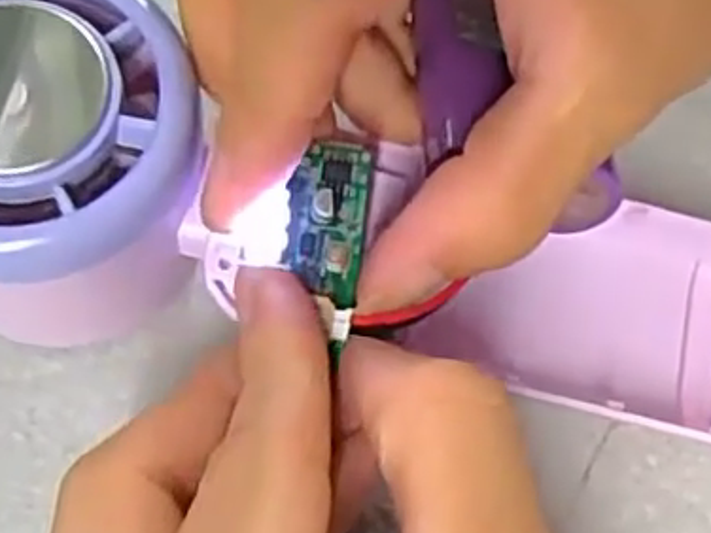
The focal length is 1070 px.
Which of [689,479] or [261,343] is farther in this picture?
[689,479]

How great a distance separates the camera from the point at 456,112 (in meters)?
0.202

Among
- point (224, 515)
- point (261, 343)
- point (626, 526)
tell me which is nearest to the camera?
point (224, 515)

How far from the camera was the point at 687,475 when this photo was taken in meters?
0.205

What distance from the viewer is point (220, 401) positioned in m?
0.168

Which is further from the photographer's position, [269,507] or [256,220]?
[256,220]

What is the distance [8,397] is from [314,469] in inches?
3.46

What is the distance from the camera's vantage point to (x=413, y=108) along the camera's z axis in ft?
0.667

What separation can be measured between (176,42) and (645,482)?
0.391 feet

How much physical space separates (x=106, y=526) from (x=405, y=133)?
0.093 meters

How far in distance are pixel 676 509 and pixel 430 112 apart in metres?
0.089

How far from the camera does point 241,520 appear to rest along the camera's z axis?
0.137m

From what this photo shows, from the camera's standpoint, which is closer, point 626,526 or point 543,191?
point 543,191

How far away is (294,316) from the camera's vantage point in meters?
0.163

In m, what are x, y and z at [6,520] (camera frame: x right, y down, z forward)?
(-0.064, 0.047, 0.199)

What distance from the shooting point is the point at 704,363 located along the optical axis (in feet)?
0.688

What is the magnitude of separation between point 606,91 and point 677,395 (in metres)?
0.070

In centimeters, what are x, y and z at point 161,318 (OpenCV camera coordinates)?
(-3.8, 1.0, 21.4)

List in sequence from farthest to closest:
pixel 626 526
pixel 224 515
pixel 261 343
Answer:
pixel 626 526, pixel 261 343, pixel 224 515

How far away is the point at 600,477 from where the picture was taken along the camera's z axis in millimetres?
206

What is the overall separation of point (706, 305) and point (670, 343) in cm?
1.1

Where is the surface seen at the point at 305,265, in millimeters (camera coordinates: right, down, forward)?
(-8, 0, 178)

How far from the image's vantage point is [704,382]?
0.208 meters
